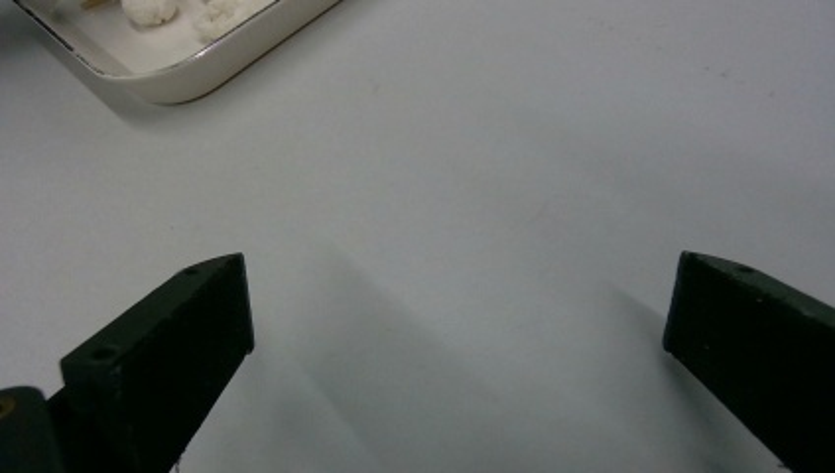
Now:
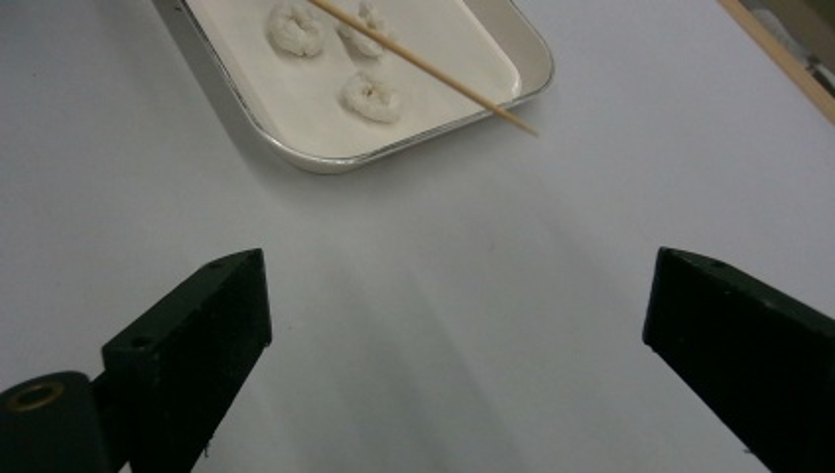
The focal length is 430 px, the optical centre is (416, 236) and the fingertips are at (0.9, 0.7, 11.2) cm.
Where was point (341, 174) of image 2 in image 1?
[209, 91]
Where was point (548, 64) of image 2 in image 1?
out of view
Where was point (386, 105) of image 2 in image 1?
[232, 17]
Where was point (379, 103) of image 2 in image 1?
[225, 20]
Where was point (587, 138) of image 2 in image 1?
out of view
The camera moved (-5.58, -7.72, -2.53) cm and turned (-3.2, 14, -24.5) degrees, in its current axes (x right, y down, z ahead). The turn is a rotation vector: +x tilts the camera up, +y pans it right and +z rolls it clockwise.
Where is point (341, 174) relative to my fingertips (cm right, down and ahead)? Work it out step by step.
In image 1: (209, 91)
Lens distortion: small
Without the rotation = (209, 91) rotated by (3.2, -14, 24.5) degrees = (160, -70)
Disparity in y = -70 − 174 = -244 px
Pixels from centre = -70 − 236 = -306 px
Depth = (focal length × move down − pixels from centre × move ahead) / disparity = (430 × (-7.72) − (-306) × (-2.53)) / (-244) = (-3319.6 − 774.18) / (-244) = -4093.78 / (-244) = 16.8 cm
Right of the camera = (x − centre x) × depth / focal length = (341 − 416) × 16.8 / 430 = -2.9 cm
Down from the camera = (y − centre y) × depth / focal length = (174 − 236) × 16.8 / 430 = -2.4 cm
From the fingertips = (right, down, depth) − fingertips = (-2.9, -2.4, 16.8) − (0.9, 0.7, 11.2) = (-3.8, -3.1, 5.6) cm
Between the fingers? no
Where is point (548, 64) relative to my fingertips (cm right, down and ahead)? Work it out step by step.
In image 1: out of view, so can't triangulate
Depth by eye ≈ 20.7 cm
Right of the camera = (x − centre x) × depth / focal length = (548 − 416) × 20.7 / 430 = 6.4 cm
Down from the camera = (y − centre y) × depth / focal length = (64 − 236) × 20.7 / 430 = -8.3 cm
From the fingertips = (right, down, depth) − fingertips = (6.4, -8.3, 20.7) − (0.9, 0.7, 11.2) = (5.5, -9.0, 9.5) cm
Between the fingers? no
